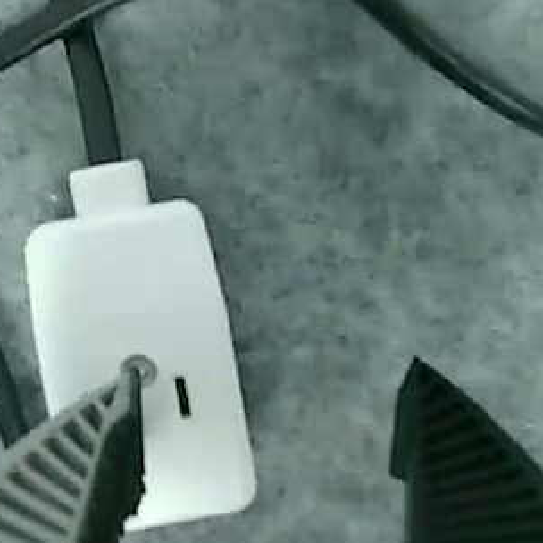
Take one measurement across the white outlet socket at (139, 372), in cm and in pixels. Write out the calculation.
Actual size ≈ 6.1 cm
Opposite edges: (101, 165), (167, 524)
Apparent size = √((167 − 101)² + (524 − 165)²) = 365 px
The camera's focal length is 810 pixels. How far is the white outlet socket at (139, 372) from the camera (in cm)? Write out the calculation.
Distance from the camera = focal length × actual size / apparent size = 810 × 6.1 / 365 = 13.5 cm
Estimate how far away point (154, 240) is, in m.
0.13
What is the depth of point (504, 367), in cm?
14.8
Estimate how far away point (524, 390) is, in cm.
14.9
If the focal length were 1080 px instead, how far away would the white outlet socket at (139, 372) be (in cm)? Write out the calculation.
Distance from the camera = focal length × actual size / apparent size = 1080 × 6.1 / 365 = 18.0 cm
